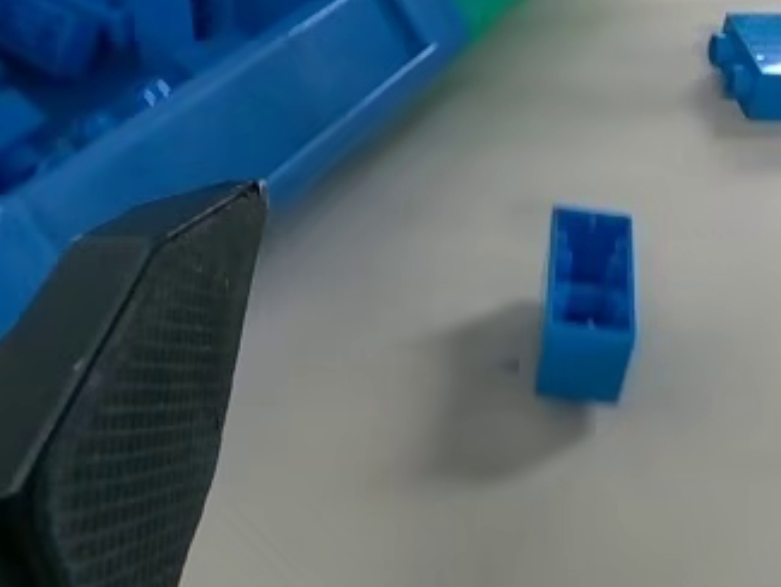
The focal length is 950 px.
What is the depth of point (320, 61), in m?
0.184
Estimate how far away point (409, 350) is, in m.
0.185
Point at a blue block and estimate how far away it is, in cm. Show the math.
Position in the image: (592, 277)
Edges: (581, 399), (599, 212)
Size in the image = √((599 - 581)² + (399 - 212)²) = 188 px
True size ≈ 3.6 cm
Distance = focal length · true size / size in the image = 950 · 3.6 / 188 = 18.2 cm
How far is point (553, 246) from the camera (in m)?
0.179
